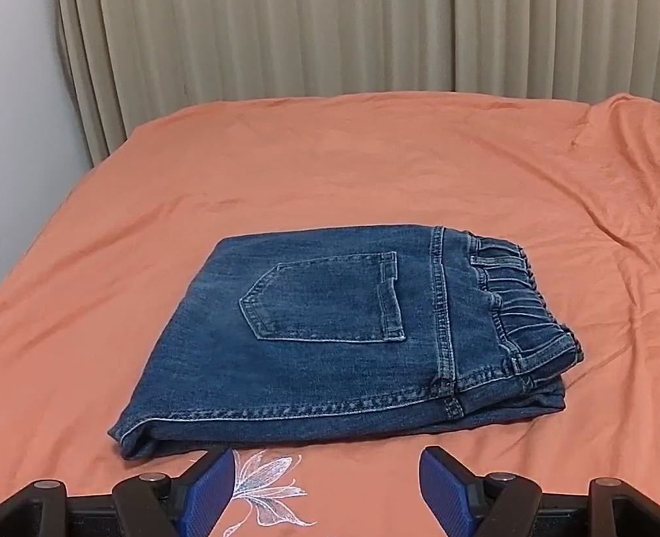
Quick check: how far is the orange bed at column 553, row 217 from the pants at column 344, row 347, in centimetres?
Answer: 41.4 centimetres
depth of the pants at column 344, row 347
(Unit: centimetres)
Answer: 38.0 centimetres
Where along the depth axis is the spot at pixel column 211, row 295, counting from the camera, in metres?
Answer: 0.442 metres
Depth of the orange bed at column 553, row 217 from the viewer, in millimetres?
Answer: 627 millimetres
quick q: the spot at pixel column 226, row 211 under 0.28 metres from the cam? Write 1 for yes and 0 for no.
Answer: 0
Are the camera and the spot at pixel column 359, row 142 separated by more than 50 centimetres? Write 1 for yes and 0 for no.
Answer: 1
